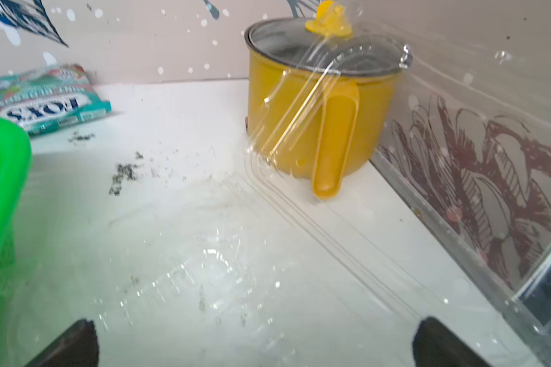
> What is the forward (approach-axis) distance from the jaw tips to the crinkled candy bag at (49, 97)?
31.4 cm or so.
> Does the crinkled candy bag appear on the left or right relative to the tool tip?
That's left.
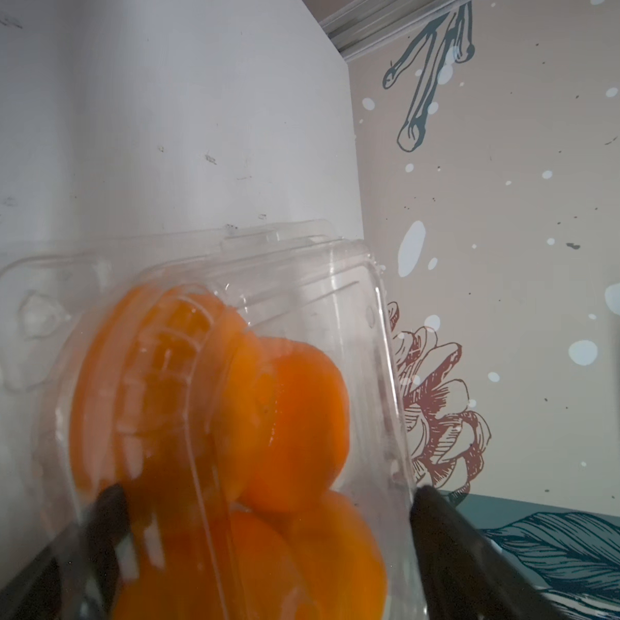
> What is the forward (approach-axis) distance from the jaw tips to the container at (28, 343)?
4.3 cm or so.
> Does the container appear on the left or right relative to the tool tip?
That's left.
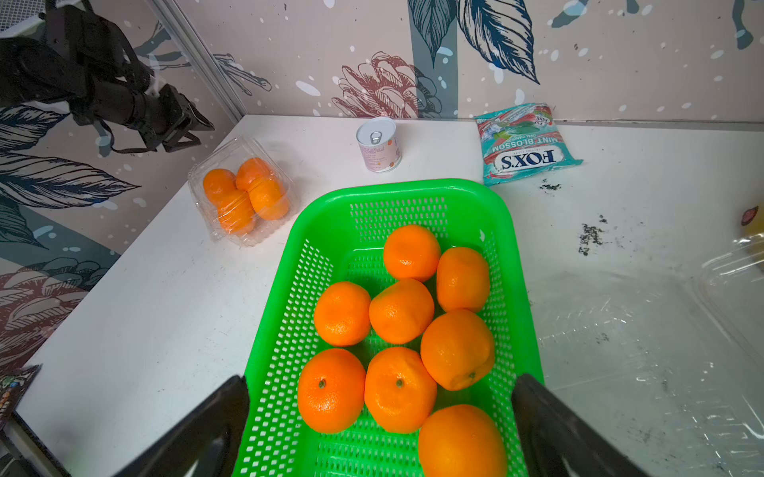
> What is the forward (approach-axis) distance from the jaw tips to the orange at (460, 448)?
6.3 cm or so.
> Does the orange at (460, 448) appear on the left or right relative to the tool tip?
That's right.
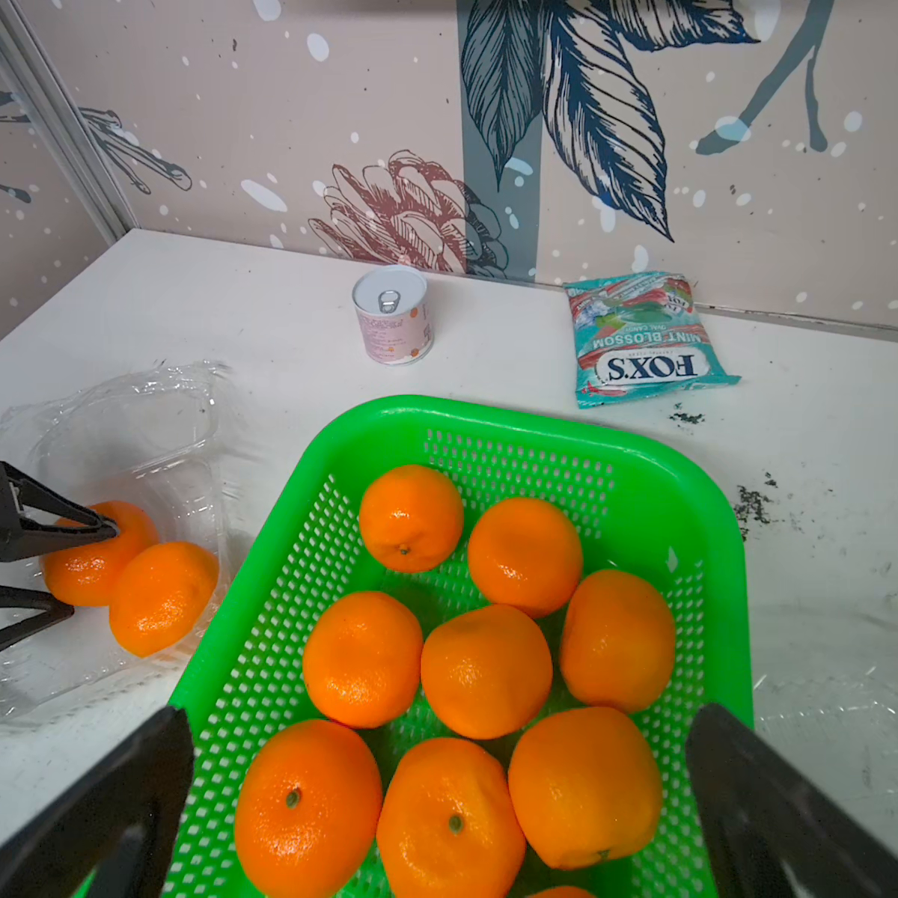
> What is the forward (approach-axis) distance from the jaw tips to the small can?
42.2 cm or so.
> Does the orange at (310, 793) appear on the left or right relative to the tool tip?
That's left.
